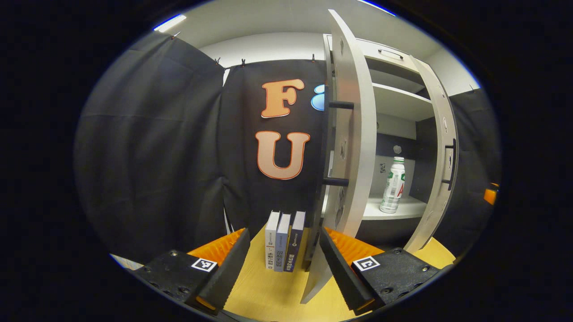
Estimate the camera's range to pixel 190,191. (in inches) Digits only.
25.8

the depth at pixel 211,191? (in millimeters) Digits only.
786

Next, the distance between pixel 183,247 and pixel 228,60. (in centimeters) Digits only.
173.4

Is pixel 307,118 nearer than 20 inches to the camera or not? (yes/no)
No.

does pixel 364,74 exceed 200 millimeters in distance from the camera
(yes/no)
No.

